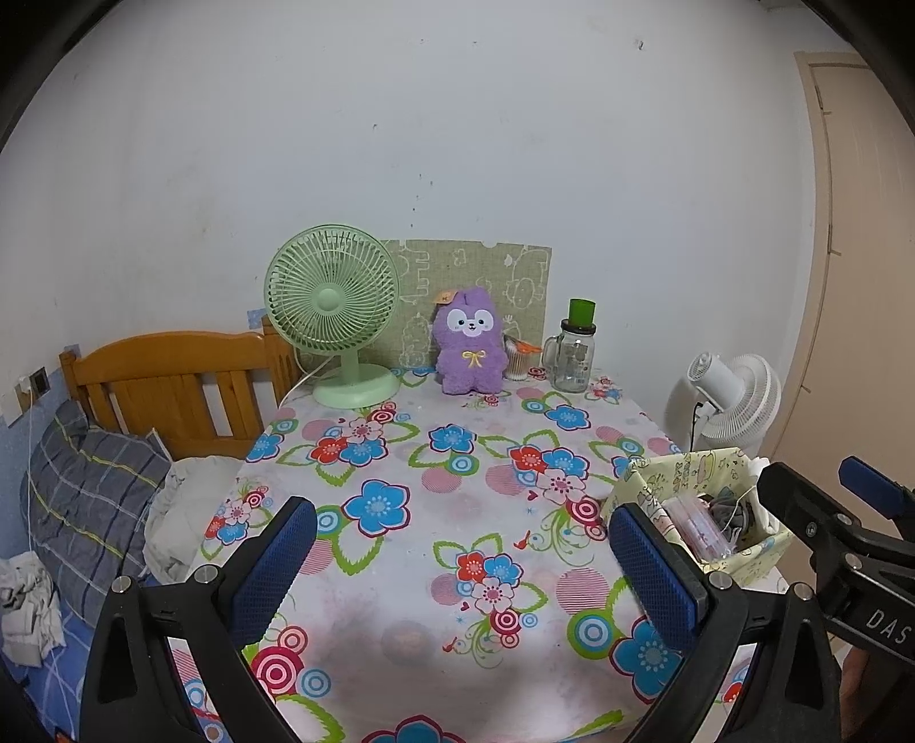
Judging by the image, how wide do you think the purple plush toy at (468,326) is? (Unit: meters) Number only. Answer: 0.128
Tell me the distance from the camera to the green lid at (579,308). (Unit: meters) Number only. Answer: 0.640
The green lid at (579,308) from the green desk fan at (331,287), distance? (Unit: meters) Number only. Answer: 0.450
